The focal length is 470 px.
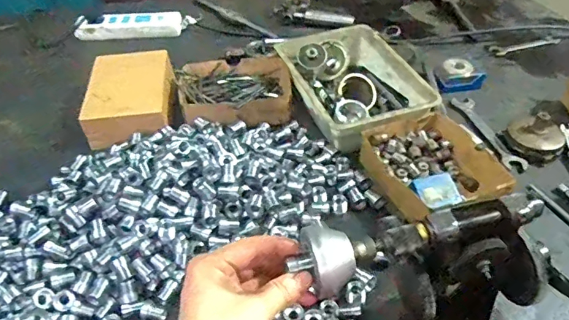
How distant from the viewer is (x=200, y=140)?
675 millimetres

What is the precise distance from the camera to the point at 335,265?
13.21 inches

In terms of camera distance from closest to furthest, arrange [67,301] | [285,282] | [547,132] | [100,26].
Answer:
[285,282] < [67,301] < [547,132] < [100,26]

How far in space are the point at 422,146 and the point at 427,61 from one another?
9.90 inches

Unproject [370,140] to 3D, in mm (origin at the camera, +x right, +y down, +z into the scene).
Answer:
(116, -27, 639)

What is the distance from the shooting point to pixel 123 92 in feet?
2.308

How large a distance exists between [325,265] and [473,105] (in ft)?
1.808

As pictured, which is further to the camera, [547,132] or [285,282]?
[547,132]

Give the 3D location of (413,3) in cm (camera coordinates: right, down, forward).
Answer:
(27.5, -33.4, 100.5)

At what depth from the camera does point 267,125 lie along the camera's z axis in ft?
2.306

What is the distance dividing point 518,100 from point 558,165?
0.566ft

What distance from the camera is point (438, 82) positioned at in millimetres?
814

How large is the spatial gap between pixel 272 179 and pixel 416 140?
0.222 meters

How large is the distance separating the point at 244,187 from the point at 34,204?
0.868 feet

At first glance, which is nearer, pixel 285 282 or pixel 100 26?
pixel 285 282

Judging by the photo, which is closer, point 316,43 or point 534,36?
point 316,43

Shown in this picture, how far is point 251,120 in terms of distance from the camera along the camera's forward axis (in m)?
0.720

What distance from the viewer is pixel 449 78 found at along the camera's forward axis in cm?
80.5

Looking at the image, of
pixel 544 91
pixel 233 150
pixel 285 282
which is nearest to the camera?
pixel 285 282

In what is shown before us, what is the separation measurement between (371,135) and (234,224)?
0.754ft

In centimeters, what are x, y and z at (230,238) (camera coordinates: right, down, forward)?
(-6.1, 8.8, 53.2)

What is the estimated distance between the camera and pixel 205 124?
0.707 meters

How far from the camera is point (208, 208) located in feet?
1.770
